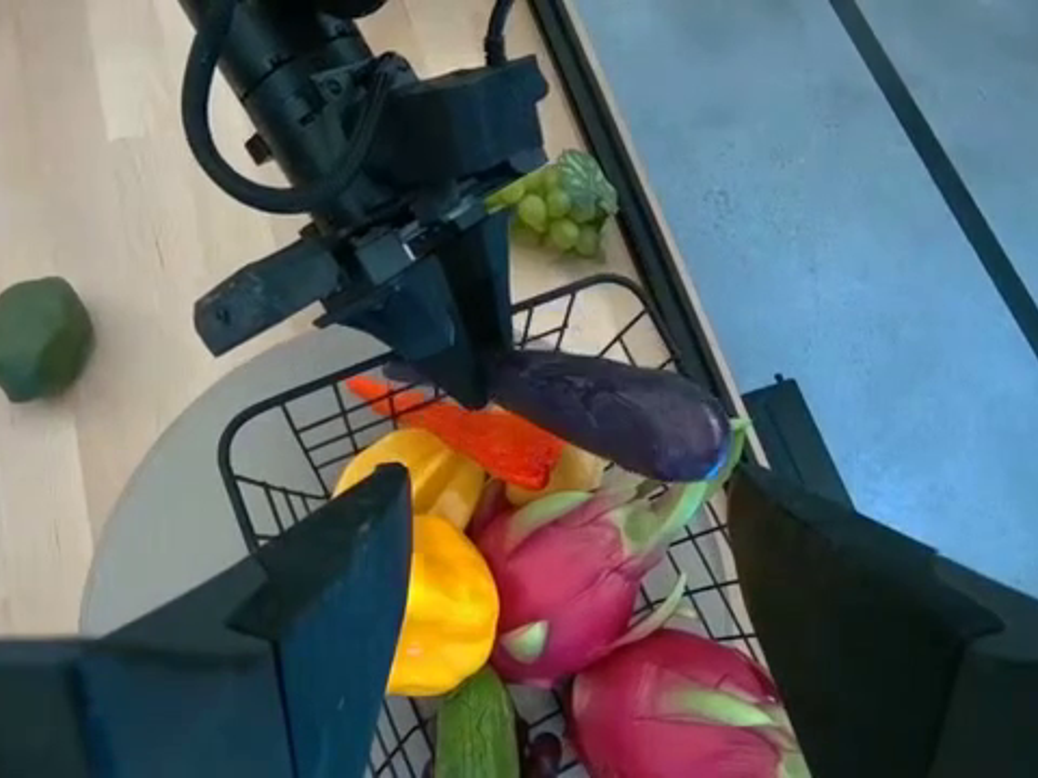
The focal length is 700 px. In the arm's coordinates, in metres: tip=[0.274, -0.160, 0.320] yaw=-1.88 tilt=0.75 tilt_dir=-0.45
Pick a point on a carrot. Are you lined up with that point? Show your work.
Carrot: pixel (472, 433)
Going straight down, the gripper lands at: (451, 606)
Gap right in the picture ≈ 0.012 m
Gap up in the picture ≈ 0.090 m
Picture right, in the arm's axes = (cos(yaw), sin(yaw)) = (cos(-1.88), sin(-1.88)) = (-0.304, -0.953)
Picture up, in the arm's axes = (-sin(yaw), cos(yaw)) = (0.953, -0.304)
Move = gap right × picture right + gap up × picture up = 0.012 × (-0.304, -0.953) + 0.090 × (0.953, -0.304) = (0.082, -0.039) m
Target = tip + move = (0.274, -0.160) + (0.082, -0.039) = (0.356, -0.199) m
Distance to move = √(0.082² + (-0.039)²) = 0.091 m
Lined up (within 0.02 m)? 0.091 ≥ 0.02, so no
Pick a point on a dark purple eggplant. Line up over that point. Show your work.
Dark purple eggplant: pixel (608, 405)
Going straight down, the gripper lands at: (451, 606)
Gap right in the picture ≈ 0.044 m
Gap up in the picture ≈ 0.058 m
Picture right, in the arm's axes = (cos(yaw), sin(yaw)) = (cos(-1.88), sin(-1.88)) = (-0.304, -0.953)
Picture up, in the arm's axes = (-sin(yaw), cos(yaw)) = (0.953, -0.304)
Move = gap right × picture right + gap up × picture up = 0.044 × (-0.304, -0.953) + 0.058 × (0.953, -0.304) = (0.042, -0.060) m
Target = tip + move = (0.274, -0.160) + (0.042, -0.060) = (0.316, -0.220) m
Distance to move = √(0.042² + (-0.060)²) = 0.073 m
Lined up already (within 0.02 m)? 0.073 ≥ 0.02, so no
